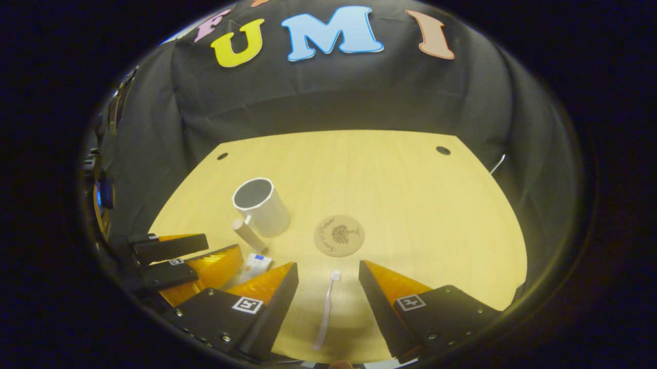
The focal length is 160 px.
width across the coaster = 8.3cm
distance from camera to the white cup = 21.2cm
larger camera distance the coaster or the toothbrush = the coaster
